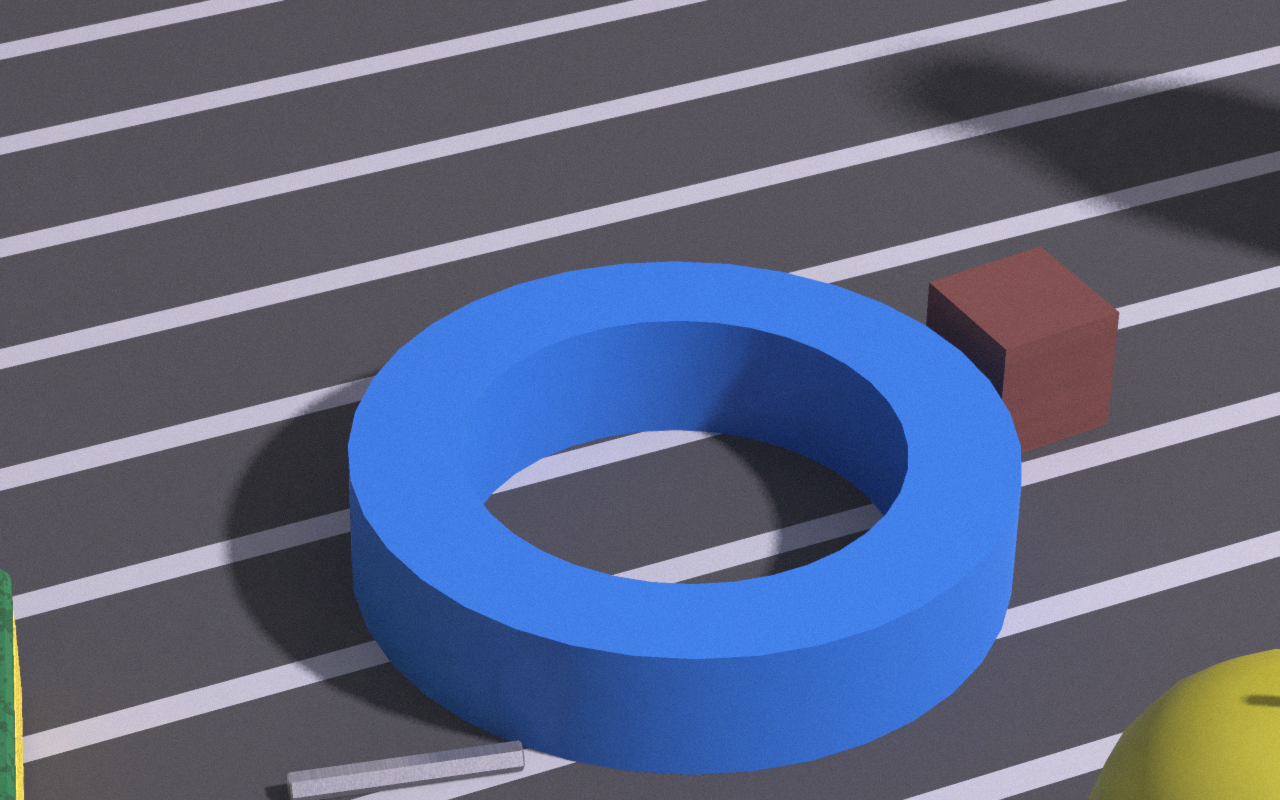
Input: Which of these is closer to the viewer: the point at (1133,513) or the point at (609,42)?
Output: the point at (1133,513)
Input: What is the distance between the point at (1112,798) and the block near (1032,341), measured point to point, in inches?
Output: about 6 inches
Input: what is distance of the block near (1032,341) to the camera
Measure in inches.
Output: about 27 inches
Input: Camera-wise, the point at (1112,798) or the point at (751,399), which is closer?
Output: the point at (1112,798)
Input: What is the depth value of the point at (784,155), in inches?
Output: about 31 inches
Input: Measure the straight-line distance from the point at (160,387) to the point at (926,363). Measure in inches.
Output: about 6 inches
